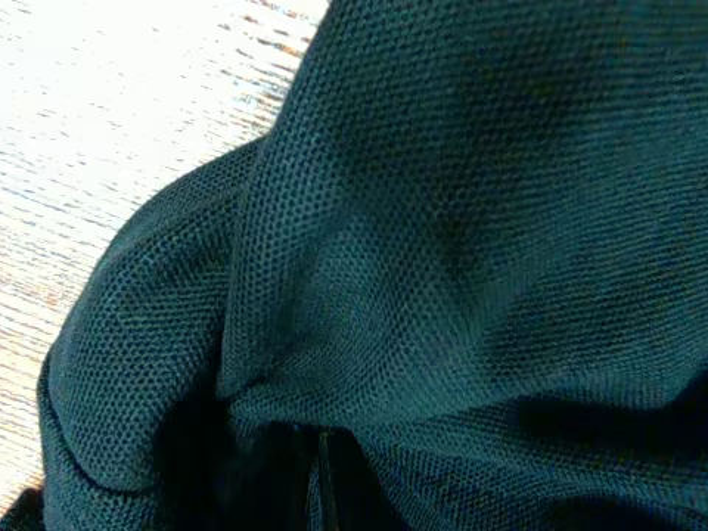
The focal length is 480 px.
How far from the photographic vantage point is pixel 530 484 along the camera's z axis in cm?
9.9

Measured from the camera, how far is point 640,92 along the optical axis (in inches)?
2.72

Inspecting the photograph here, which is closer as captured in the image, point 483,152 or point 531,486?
point 483,152

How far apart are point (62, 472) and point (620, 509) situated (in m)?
0.110

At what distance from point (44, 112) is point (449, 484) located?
10.5cm

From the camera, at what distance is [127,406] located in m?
0.073

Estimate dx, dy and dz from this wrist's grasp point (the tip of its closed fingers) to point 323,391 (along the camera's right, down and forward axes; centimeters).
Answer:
(0.3, -1.2, -1.3)

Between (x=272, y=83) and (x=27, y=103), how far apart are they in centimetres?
4.4

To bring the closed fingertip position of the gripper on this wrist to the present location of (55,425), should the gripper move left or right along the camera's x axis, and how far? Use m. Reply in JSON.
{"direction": "left", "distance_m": 0.043}

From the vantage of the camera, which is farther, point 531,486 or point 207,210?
point 531,486

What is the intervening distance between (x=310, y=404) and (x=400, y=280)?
0.090 ft

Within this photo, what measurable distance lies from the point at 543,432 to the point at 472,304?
35mm

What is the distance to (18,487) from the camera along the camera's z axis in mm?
110

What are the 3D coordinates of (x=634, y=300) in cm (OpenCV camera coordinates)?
(4.8, 0.6, 8.5)

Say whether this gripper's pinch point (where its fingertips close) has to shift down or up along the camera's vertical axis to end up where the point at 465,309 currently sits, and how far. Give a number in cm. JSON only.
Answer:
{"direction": "up", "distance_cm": 2.7}

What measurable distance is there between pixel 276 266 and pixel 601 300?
0.056 metres

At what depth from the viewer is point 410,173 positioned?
7.0 centimetres

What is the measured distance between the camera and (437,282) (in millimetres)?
75

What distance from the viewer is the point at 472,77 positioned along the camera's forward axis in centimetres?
6.6

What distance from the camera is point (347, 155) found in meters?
0.068

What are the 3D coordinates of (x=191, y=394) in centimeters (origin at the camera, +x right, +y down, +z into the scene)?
(-2.7, 2.1, 7.8)

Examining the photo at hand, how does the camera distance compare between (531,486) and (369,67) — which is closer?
(369,67)

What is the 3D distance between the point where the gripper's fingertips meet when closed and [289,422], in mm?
11

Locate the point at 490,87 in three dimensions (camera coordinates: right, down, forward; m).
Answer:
(0.019, -0.024, 0.067)

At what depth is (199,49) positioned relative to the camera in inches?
2.99
